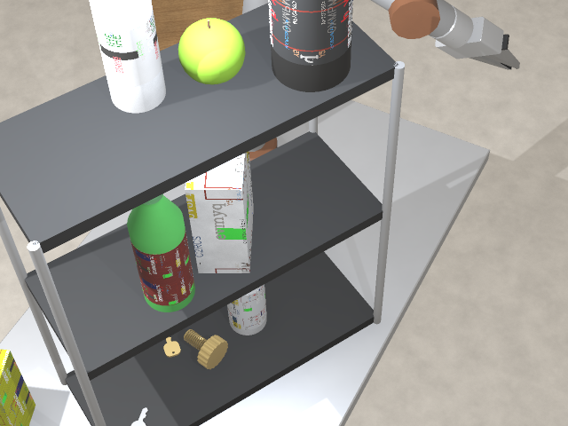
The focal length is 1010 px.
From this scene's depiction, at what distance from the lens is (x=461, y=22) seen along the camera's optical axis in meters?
1.45

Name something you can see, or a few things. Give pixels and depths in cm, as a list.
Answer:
- bottle (161, 254): 113.4 cm
- box (222, 216): 117.0 cm
- bolt (207, 348): 144.0 cm
- key (171, 348): 149.0 cm

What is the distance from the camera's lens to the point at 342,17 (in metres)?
1.03

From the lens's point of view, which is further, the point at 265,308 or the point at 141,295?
the point at 265,308

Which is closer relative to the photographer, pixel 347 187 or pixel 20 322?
pixel 347 187

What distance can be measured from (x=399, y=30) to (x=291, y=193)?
0.28 metres

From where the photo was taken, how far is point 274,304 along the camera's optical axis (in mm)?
1536

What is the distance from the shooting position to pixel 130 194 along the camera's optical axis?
3.315 feet

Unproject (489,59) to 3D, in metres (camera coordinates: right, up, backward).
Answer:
(0.320, 0.239, -1.569)

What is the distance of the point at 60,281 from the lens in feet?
4.13

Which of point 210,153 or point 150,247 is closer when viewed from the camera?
point 210,153

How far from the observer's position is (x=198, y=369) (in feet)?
4.82

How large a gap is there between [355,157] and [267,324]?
0.38 metres

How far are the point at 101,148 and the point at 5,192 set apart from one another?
0.11 m

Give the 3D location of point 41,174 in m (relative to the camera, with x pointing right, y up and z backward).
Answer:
(-0.249, 0.040, -1.030)

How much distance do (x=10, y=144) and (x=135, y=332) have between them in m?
0.29

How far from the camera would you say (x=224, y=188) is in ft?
3.71

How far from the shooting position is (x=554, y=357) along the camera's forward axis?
252.7 centimetres
